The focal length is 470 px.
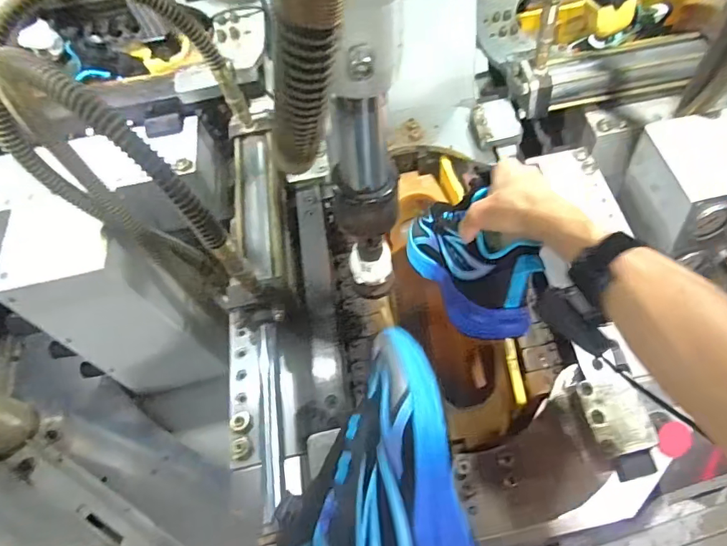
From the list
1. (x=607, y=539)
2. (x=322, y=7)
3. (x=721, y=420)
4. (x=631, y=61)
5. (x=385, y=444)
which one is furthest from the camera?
(x=631, y=61)

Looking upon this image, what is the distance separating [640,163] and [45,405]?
3.510 ft

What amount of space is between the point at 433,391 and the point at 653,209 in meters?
0.47

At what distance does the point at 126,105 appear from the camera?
2.441 ft

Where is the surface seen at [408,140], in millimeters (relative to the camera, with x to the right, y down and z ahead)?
(76, -202, 734)

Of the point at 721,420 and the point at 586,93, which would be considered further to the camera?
the point at 586,93

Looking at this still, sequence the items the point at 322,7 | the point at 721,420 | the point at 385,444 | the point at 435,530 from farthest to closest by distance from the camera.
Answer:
the point at 385,444, the point at 435,530, the point at 721,420, the point at 322,7

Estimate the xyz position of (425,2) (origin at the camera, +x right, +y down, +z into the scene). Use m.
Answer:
(0.093, -0.371, 0.667)

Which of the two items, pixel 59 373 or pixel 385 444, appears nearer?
pixel 385 444

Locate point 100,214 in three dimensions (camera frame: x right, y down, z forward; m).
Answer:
(-0.303, -0.065, 0.619)

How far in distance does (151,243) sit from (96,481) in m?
0.46

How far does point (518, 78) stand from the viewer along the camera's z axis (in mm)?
712

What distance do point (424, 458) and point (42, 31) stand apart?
0.85 metres

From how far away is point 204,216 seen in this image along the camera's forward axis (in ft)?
1.49

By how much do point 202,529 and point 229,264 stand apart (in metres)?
0.50

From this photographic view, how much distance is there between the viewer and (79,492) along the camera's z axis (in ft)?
2.69

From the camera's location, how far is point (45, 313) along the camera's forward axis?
66.0 cm

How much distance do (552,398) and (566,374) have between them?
0.03m

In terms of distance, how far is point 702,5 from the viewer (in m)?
0.89

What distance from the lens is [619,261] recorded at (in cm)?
31.3

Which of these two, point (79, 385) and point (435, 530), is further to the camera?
point (79, 385)

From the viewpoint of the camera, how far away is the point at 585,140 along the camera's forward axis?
2.488 feet

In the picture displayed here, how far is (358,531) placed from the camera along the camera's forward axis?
1.007 feet
